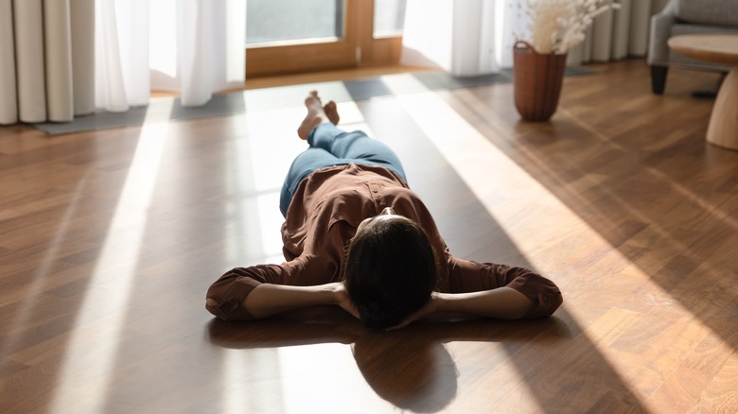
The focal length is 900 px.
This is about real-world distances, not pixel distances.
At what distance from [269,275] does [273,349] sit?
0.18 m

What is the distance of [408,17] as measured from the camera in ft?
16.3

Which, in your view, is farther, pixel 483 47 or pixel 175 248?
pixel 483 47

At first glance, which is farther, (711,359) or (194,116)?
(194,116)

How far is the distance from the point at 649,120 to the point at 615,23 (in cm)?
182

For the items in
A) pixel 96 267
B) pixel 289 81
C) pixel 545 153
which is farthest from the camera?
pixel 289 81

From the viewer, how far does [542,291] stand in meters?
1.92

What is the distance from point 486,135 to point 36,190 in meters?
1.76

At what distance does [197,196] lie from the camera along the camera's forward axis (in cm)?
274

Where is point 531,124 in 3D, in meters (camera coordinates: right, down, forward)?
(0.70, -0.35, 3.88)

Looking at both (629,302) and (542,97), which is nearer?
(629,302)

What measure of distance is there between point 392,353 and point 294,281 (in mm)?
285

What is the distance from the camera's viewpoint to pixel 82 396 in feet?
5.22

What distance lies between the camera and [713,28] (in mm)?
4387

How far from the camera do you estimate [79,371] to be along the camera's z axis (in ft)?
5.49

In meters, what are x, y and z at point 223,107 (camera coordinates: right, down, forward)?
(-0.63, -0.43, 3.91)

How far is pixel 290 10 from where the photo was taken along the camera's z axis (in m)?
4.65

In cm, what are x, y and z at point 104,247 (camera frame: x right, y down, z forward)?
(-67, 10, 230)

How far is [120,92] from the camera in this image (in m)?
3.70

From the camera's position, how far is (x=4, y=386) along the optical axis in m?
1.61

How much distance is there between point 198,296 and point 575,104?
269 cm

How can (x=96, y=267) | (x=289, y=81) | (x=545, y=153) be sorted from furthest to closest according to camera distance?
(x=289, y=81), (x=545, y=153), (x=96, y=267)

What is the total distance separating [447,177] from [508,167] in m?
0.29
